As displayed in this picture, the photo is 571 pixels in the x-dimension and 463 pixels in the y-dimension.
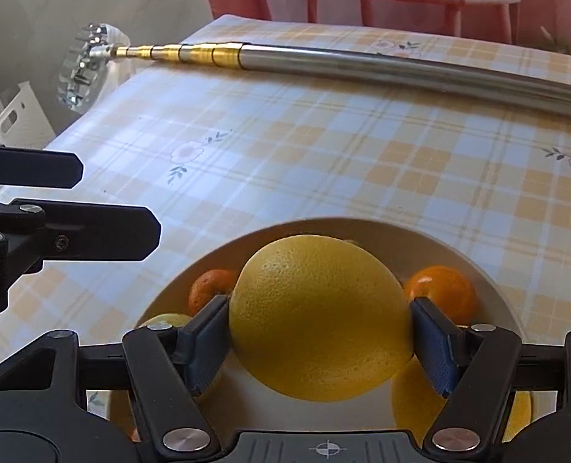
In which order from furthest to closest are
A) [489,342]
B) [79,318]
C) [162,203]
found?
[162,203] > [79,318] > [489,342]

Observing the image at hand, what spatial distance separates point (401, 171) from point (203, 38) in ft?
1.335

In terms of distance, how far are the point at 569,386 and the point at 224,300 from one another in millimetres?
94

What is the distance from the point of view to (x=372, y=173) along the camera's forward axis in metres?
0.322

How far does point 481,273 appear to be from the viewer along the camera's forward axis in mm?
211

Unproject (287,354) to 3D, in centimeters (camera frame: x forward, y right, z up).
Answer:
(11.7, 0.0, -3.2)

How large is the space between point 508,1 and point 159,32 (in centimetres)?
105.4

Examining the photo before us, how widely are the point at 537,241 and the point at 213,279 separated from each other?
0.623 feet

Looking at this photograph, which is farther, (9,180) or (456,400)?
(9,180)

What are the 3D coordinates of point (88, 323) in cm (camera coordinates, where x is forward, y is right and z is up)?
(28.2, -13.0, -6.2)

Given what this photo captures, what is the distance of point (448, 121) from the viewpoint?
0.345 metres

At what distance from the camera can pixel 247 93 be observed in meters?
0.441

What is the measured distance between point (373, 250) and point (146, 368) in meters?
0.185

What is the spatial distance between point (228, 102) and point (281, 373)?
36.3 cm

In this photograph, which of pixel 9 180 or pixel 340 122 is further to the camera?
pixel 340 122

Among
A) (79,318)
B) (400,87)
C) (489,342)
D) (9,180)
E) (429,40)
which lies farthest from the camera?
(429,40)

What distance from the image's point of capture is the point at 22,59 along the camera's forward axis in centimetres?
124.3

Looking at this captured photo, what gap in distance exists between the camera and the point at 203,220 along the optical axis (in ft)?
1.069

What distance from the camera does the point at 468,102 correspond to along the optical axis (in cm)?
35.6

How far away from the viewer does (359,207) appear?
30.2 centimetres

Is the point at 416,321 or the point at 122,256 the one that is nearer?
the point at 416,321

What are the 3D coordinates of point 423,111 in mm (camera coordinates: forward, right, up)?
(361, 114, 99)

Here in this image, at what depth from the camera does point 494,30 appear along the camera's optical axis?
693mm
